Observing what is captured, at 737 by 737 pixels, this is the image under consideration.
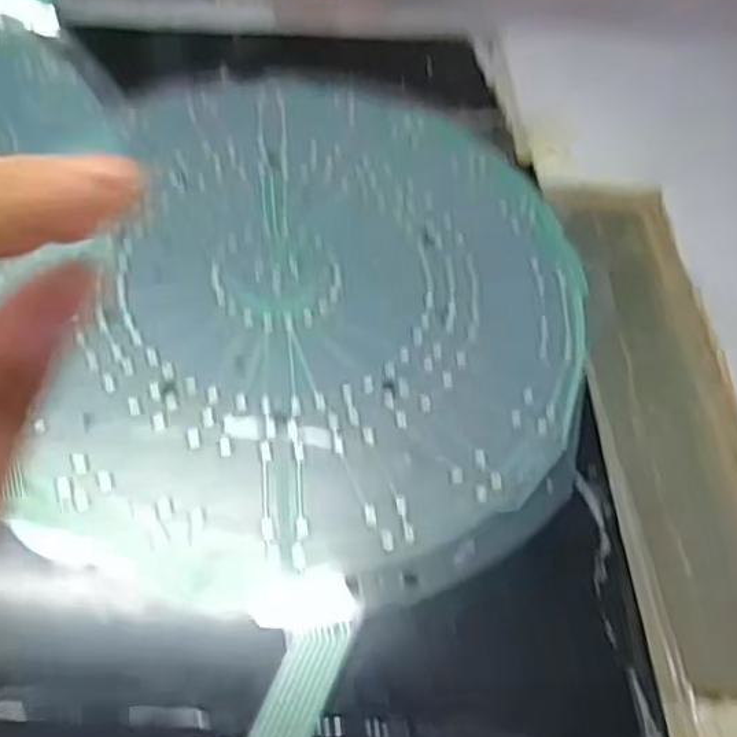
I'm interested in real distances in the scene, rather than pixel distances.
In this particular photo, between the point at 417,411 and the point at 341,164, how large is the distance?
0.183m

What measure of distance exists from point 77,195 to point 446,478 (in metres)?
0.268

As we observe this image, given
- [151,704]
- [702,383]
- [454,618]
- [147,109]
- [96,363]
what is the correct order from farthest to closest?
[147,109] → [702,383] → [96,363] → [454,618] → [151,704]

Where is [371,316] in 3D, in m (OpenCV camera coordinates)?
(0.001, -0.029, 0.422)

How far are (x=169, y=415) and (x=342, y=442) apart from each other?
0.085 meters

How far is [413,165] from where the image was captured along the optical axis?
49.4 cm

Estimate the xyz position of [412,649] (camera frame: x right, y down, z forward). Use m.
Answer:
(0.018, 0.116, 0.331)

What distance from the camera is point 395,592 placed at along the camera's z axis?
0.341 metres

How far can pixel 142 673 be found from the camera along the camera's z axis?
306mm

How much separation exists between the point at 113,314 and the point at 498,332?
0.208m

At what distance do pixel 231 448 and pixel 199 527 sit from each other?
0.042 meters

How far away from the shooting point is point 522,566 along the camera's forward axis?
35.7cm

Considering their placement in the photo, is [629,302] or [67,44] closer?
[629,302]

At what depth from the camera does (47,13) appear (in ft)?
1.693

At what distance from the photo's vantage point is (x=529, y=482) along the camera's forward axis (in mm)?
377

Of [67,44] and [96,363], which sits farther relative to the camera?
[67,44]

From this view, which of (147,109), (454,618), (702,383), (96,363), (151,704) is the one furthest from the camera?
(147,109)

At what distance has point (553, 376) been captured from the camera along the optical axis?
416 millimetres

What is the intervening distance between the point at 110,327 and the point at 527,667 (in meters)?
0.255

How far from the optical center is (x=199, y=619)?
32.1 centimetres

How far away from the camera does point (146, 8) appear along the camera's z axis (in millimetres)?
553

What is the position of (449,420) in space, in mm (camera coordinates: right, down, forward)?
(39, 25, 391)

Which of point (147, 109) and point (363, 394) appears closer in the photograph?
point (363, 394)
